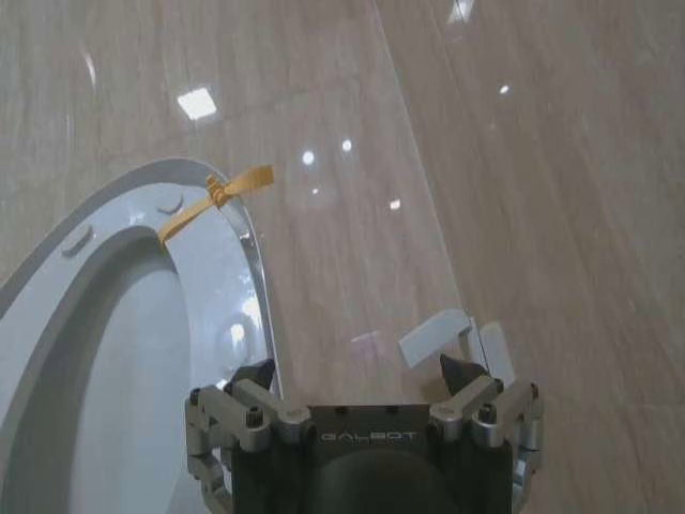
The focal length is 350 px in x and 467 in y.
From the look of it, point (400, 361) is 23.1 inches from the camera.
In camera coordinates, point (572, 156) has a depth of 10.3 inches.
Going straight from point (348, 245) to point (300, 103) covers 11.4 inches.
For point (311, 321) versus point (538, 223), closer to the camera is point (538, 223).
